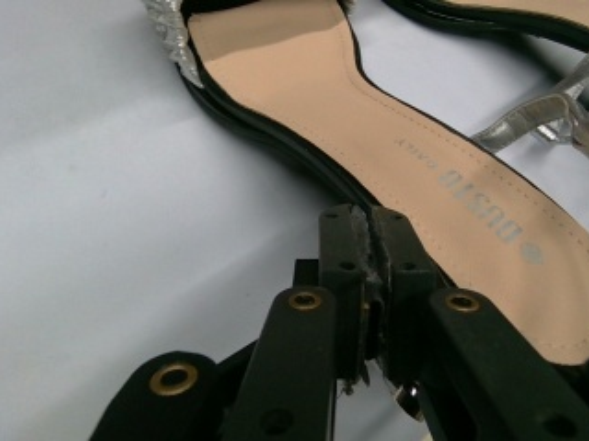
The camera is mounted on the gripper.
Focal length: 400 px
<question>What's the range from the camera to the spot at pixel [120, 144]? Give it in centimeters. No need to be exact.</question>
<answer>About 16cm</answer>
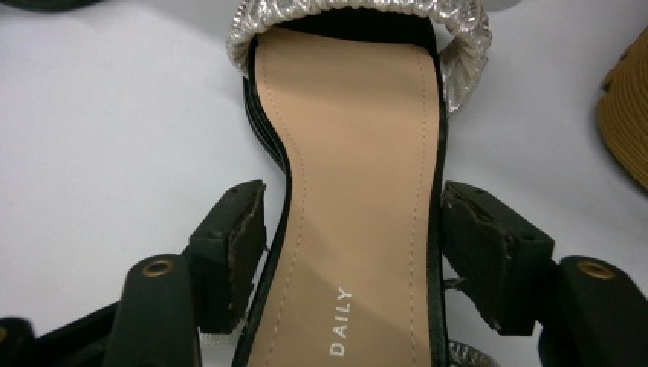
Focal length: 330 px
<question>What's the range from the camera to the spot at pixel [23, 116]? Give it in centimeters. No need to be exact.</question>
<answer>About 16cm</answer>
